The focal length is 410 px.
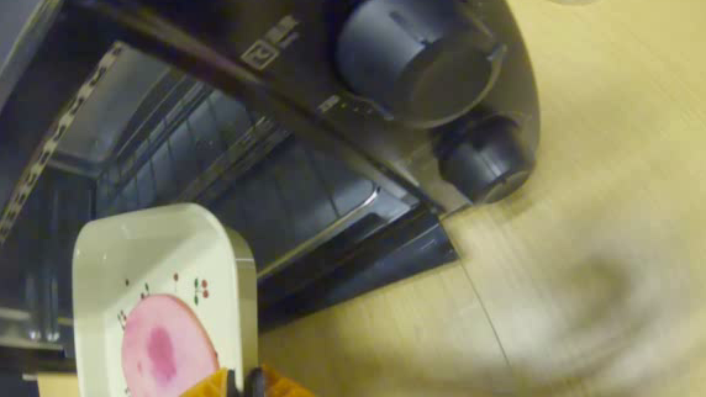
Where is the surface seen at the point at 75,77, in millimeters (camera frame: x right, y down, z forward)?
(-58, -32, 67)

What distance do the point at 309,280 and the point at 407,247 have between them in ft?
0.203

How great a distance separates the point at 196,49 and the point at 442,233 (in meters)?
0.152

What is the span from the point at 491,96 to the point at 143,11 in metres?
0.110

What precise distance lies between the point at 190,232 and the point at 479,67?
13.4 cm

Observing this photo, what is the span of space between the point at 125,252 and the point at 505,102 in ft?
0.630

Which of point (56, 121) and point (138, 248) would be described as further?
point (138, 248)

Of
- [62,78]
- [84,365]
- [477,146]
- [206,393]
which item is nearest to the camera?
[62,78]

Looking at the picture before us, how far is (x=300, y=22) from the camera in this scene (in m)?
0.075

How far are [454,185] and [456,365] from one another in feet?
0.373

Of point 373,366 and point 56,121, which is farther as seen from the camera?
point 373,366

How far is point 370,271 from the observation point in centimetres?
20.5

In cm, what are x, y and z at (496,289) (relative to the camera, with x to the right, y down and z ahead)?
(8.0, 5.2, 19.9)

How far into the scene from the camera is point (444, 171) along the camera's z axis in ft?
0.498

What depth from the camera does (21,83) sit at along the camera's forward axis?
0.200ft

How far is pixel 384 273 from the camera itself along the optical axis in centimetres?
20.2

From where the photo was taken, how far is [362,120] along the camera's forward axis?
112 mm

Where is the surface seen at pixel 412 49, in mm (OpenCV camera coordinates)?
(14, -33, 75)

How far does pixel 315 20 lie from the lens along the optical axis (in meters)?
0.076

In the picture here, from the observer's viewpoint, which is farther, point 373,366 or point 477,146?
point 373,366

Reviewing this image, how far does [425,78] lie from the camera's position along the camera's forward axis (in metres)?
0.080

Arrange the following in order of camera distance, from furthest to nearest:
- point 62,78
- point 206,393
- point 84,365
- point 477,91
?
point 84,365
point 206,393
point 477,91
point 62,78

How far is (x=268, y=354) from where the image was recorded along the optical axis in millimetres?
256
